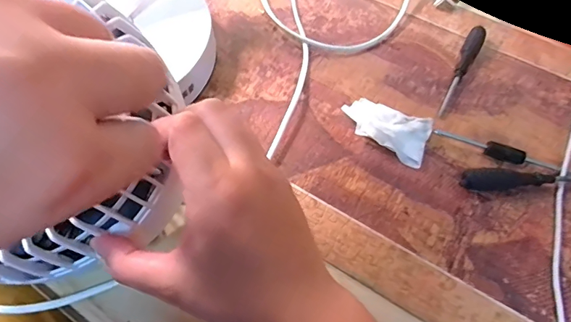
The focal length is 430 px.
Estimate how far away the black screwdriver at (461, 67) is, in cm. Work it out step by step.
Opposite edges: (482, 26), (437, 116)
True span parallel to the image plane ≈ 9.8 cm
Span in pixels = √((482 - 437)² + (116 - 26)²) = 101 px
Depth = focal length × true span / span in pixels = 430 × 9.8 / 101 = 41.7 cm
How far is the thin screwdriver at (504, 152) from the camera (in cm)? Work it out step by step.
Opposite edges: (432, 131), (559, 169)
True span parallel to the image plane ≈ 11.4 cm
Span in pixels = √((559 - 432)² + (169 - 131)²) = 133 px
Depth = focal length × true span / span in pixels = 430 × 11.4 / 133 = 36.9 cm
